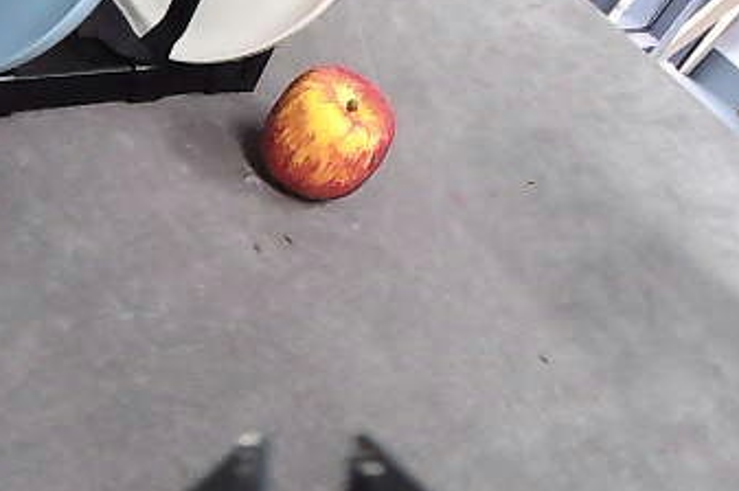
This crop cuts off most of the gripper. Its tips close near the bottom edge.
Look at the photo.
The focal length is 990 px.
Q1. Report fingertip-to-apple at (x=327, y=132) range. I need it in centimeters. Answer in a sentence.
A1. From the fingertips, the distance to the apple at (x=327, y=132) comes to 43cm.

